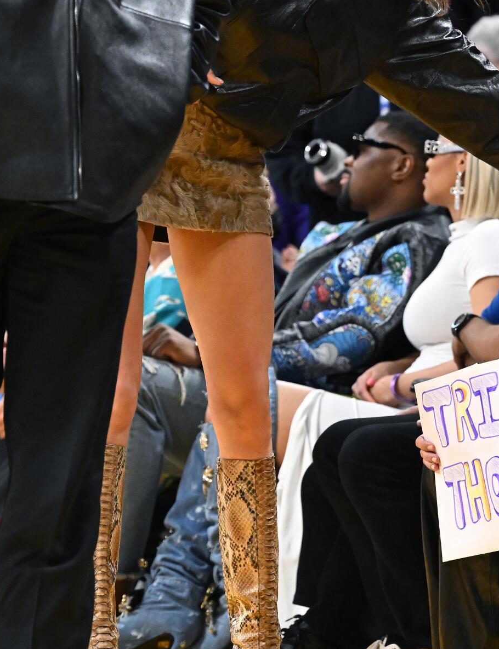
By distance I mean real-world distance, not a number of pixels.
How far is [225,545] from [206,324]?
0.46 meters

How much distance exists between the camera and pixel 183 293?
21.4 feet

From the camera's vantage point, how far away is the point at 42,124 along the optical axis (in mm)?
4586

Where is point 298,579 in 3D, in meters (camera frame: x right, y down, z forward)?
(0.12, 0.64, 8.35)

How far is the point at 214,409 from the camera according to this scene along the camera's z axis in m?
6.57

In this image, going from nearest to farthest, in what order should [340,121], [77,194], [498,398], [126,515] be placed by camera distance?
[77,194] < [498,398] < [126,515] < [340,121]

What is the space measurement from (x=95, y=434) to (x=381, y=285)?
15.1ft

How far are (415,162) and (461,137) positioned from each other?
10.00 ft

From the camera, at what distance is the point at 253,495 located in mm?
6584

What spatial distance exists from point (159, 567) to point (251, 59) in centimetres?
301

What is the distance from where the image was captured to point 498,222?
8.82 metres

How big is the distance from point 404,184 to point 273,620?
141 inches

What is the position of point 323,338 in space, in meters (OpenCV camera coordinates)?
(0.21, 0.04, 9.52)

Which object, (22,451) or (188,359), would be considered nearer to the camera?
(22,451)

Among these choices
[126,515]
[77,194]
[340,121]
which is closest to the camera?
[77,194]

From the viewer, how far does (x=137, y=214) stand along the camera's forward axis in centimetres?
574

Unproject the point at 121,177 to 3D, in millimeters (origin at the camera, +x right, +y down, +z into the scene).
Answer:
(-181, -208, 4712)

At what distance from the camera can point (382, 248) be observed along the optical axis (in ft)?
31.6

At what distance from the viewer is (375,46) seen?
21.7 ft

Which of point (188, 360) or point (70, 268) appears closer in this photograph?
point (70, 268)

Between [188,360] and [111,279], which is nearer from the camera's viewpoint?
[111,279]

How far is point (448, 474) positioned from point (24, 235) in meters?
1.71

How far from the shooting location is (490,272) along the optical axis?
8.52 metres
